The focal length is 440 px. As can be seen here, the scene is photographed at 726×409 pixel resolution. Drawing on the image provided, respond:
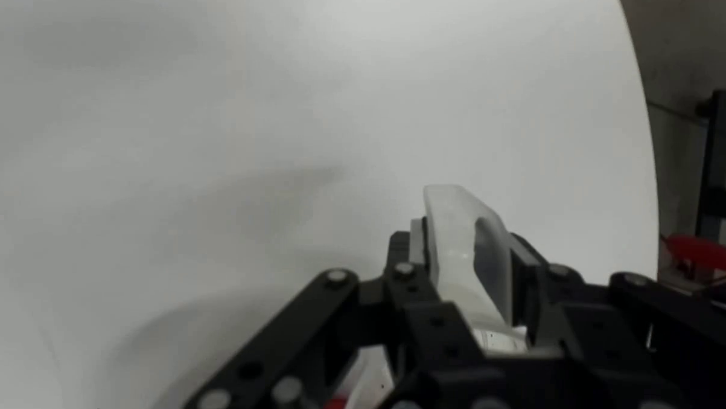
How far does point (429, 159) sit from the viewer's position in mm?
261

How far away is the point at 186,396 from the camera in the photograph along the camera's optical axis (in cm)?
24.4

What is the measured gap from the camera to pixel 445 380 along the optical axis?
3.09 inches

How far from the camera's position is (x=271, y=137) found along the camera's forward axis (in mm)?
235

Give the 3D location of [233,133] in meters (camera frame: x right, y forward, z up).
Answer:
(-0.067, 0.230, 0.037)

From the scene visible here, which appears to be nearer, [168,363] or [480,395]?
[480,395]

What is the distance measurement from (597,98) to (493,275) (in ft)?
0.617

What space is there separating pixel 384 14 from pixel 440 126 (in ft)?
0.228

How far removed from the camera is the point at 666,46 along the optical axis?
3.328 ft

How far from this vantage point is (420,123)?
25.6cm

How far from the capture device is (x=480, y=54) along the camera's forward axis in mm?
259

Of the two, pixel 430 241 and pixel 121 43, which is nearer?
pixel 430 241

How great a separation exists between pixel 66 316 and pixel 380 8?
0.743 ft

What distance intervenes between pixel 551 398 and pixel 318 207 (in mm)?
177

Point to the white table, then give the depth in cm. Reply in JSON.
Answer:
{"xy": [274, 116], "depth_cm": 23.4}

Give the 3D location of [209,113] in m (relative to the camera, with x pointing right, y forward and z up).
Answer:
(-0.078, 0.226, 0.046)

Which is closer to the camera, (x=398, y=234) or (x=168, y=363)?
(x=398, y=234)

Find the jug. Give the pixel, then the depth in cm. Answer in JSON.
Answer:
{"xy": [458, 273], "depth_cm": 14.6}

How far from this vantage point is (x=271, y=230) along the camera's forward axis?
243 millimetres
